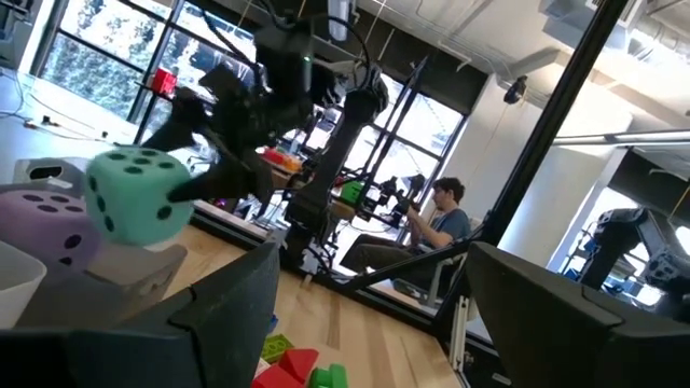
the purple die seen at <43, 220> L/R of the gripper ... left
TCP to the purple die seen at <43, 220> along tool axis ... 22.2 centimetres
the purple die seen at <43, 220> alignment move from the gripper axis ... left: 31.7 centimetres, down: 8.5 centimetres
